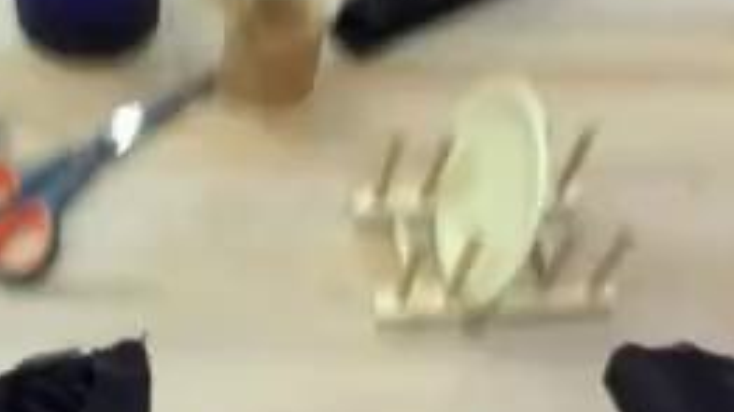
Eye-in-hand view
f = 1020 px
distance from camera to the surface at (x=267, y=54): 23 in
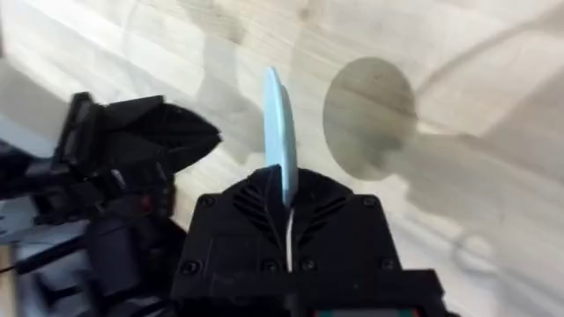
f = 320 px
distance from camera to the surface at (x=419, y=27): 10 in
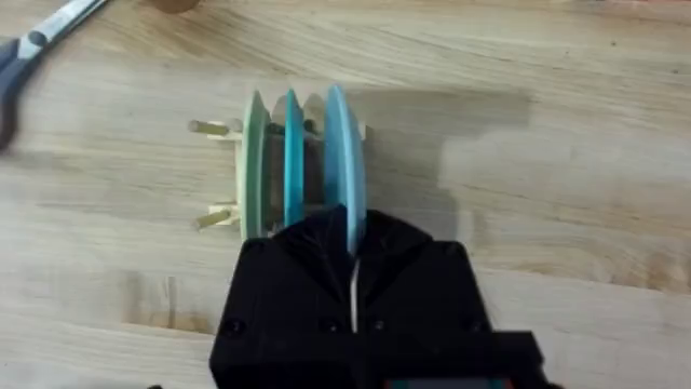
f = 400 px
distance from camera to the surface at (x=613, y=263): 13 in
